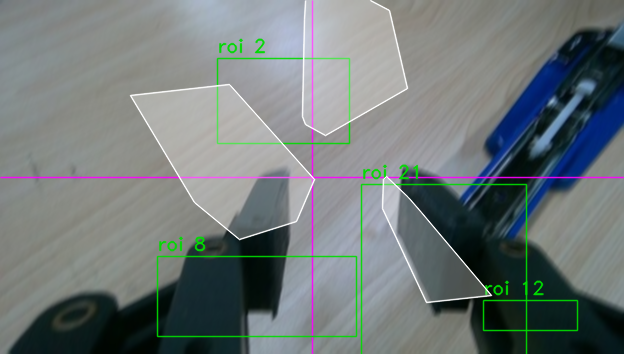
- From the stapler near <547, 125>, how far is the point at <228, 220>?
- approx. 181 mm
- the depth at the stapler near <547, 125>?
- approx. 170 mm
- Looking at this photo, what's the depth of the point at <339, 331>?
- approx. 144 mm
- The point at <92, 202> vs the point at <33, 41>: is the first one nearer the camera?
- yes
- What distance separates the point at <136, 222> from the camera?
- approx. 183 mm
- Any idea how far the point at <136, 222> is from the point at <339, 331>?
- approx. 128 mm
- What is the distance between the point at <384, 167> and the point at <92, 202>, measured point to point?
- approx. 179 mm
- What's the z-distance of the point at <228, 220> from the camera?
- approx. 179 mm
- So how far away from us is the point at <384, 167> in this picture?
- approx. 191 mm
